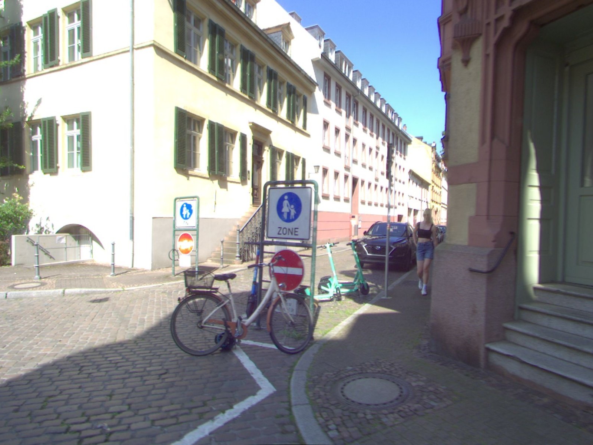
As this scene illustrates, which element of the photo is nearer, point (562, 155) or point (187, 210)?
point (562, 155)

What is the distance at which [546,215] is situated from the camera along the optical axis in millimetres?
3809

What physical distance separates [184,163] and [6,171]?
8.37 metres

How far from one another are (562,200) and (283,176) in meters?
15.5

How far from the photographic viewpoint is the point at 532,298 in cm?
372

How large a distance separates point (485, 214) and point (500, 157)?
549mm

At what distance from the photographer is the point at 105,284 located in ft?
28.5

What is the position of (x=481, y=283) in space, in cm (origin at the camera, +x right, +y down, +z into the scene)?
(178, 56, 354)

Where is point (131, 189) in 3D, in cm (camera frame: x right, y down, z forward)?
(-497, -94, 1086)

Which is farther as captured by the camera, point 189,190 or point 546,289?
point 189,190

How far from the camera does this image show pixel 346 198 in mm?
27101

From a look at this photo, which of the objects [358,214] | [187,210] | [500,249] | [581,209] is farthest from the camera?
[358,214]

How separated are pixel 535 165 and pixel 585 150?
560mm

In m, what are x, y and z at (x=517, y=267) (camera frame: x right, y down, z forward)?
(2.17, 0.43, 3.62)

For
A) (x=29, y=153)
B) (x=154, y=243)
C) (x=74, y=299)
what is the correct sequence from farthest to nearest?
1. (x=29, y=153)
2. (x=154, y=243)
3. (x=74, y=299)

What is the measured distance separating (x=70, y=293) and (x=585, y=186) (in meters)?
9.20

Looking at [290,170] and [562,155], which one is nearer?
[562,155]

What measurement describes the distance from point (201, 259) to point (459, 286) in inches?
404

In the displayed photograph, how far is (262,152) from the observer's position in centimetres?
1686

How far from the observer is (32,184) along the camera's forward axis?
13.2 metres

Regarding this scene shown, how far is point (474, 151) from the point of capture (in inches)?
150

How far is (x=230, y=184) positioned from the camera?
14276mm

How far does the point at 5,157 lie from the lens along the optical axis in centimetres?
1263
